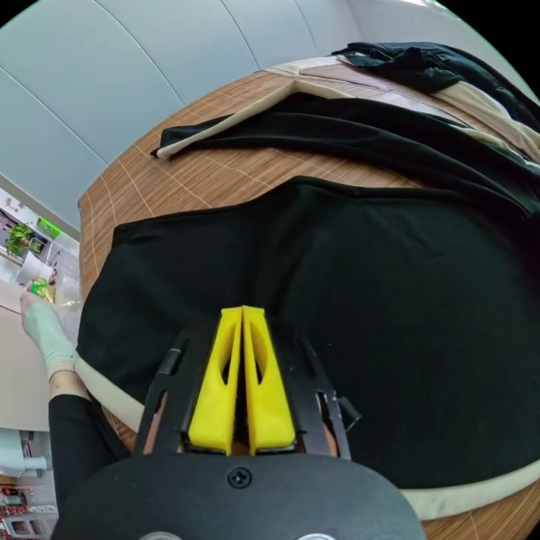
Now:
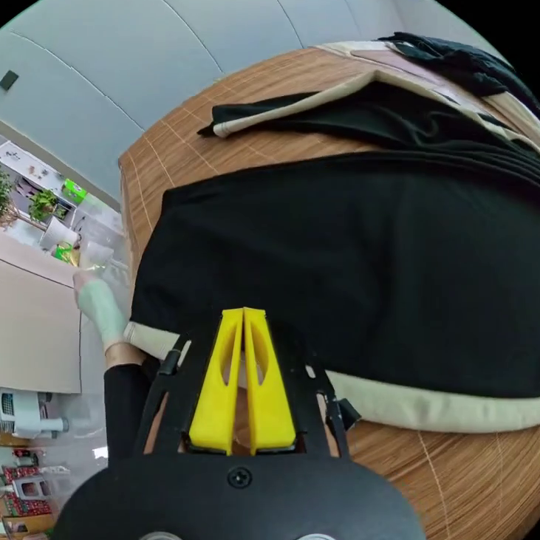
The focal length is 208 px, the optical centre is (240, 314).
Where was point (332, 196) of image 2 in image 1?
[249, 232]
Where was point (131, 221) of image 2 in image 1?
[82, 267]
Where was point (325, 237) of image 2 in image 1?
[237, 279]
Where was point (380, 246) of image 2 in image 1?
[292, 282]
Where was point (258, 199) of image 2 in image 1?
[181, 244]
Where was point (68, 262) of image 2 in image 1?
[43, 298]
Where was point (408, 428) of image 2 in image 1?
hidden
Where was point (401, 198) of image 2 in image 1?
[322, 223]
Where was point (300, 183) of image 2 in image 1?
[220, 223]
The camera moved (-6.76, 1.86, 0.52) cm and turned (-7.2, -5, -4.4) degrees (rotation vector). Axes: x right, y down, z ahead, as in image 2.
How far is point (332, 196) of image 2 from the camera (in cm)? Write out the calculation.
In image 1: (249, 232)
Lens distortion: too large to triangulate
Depth ~ 19.7 cm
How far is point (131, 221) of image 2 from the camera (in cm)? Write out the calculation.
In image 1: (82, 267)
Lens distortion: too large to triangulate
Depth ~ 36.4 cm
